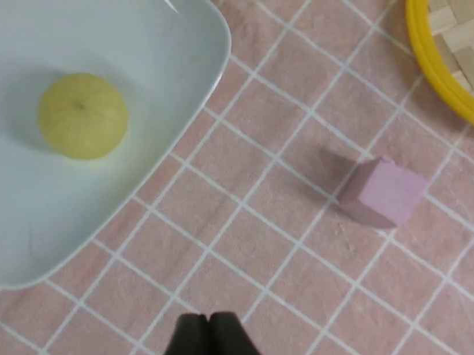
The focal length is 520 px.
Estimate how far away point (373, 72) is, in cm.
37.2
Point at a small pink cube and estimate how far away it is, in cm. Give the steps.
Pixel: (384, 191)
Endpoints: (353, 176), (412, 212)
Apparent size = √((412 - 353)² + (212 - 176)²) = 69 px
True size ≈ 4.5 cm
Depth = focal length × true size / apparent size = 520 × 4.5 / 69 = 33.9 cm
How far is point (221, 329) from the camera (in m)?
0.104
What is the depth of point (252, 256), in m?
0.362
